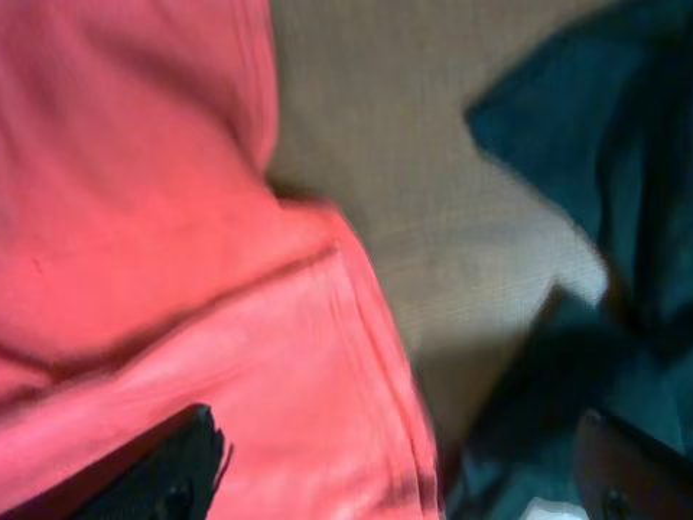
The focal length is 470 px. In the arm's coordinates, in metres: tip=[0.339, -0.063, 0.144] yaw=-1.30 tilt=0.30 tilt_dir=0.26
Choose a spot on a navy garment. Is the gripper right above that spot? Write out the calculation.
Navy garment: pixel (674, 117)
Where the gripper would land: (396, 287)
Offset right in the image ≈ 0.125 m
Offset up in the image ≈ 0.084 m
Image right, in the arm's axes = (cos(yaw), sin(yaw)) = (cos(-1.30), sin(-1.30)) = (0.267, -0.964)
Image up, in the arm's axes = (-sin(yaw), cos(yaw)) = (0.964, 0.267)
Move = offset right × image right + offset up × image up = 0.125 × (0.267, -0.964) + 0.084 × (0.964, 0.267) = (0.114, -0.098) m
Target = tip + move = (0.339, -0.063) + (0.114, -0.098) = (0.453, -0.161) m
Distance to move = √(0.114² + (-0.098)²) = 0.150 m
Lined up (within 0.02 m)? 0.150 ≥ 0.02, so no
